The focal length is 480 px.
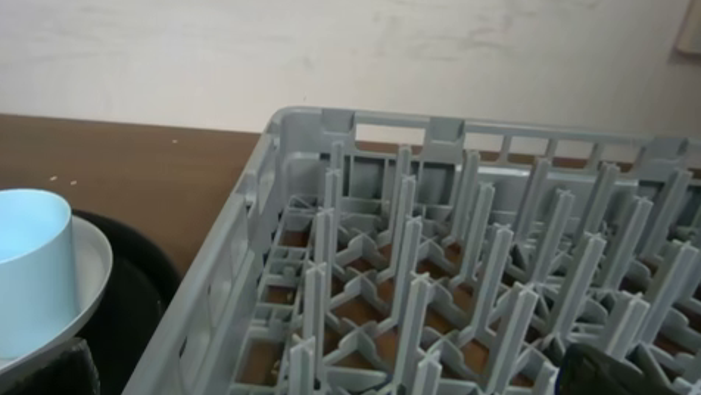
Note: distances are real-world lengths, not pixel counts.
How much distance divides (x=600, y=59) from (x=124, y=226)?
53.3 cm

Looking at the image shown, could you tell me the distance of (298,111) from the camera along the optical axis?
0.423 meters

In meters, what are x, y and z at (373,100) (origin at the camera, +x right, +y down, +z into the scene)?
(0.028, -0.121, 0.600)

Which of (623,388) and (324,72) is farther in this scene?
(324,72)

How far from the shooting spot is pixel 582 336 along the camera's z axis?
0.328m

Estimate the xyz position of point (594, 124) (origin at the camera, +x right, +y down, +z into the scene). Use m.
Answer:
(0.295, -0.089, 0.596)

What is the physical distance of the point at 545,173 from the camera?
1.330 feet

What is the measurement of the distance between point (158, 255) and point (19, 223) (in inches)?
3.81

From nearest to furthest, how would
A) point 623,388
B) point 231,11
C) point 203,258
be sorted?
point 623,388 → point 203,258 → point 231,11

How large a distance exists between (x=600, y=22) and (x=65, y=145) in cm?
63.8

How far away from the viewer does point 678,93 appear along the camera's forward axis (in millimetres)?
570

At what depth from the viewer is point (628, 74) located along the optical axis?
22.17 inches

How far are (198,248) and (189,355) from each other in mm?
204

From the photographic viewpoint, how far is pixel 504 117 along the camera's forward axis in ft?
1.966

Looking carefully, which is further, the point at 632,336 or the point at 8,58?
the point at 8,58

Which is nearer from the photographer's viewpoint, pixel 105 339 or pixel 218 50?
pixel 105 339

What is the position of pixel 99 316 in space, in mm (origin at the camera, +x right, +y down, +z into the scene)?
(-174, 82, 321)

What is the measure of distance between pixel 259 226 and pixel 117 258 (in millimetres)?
128

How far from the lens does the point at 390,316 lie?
329mm

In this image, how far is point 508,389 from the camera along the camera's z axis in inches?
11.08

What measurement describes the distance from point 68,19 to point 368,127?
400 millimetres

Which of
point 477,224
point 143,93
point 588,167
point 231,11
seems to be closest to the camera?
point 477,224

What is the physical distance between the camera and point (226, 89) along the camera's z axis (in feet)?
1.975
